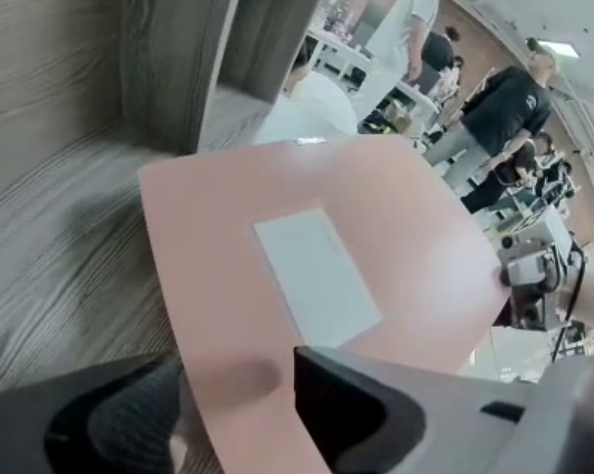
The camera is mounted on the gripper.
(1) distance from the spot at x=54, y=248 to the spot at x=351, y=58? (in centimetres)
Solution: 240.2 cm.
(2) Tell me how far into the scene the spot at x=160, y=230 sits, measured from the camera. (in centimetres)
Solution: 11.3 cm.
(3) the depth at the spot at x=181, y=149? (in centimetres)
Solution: 23.7 cm.
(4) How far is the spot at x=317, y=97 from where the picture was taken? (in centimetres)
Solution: 89.0 cm.
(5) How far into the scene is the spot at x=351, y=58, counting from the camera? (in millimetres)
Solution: 1764 mm.
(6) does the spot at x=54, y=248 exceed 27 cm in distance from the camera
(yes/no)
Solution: No.
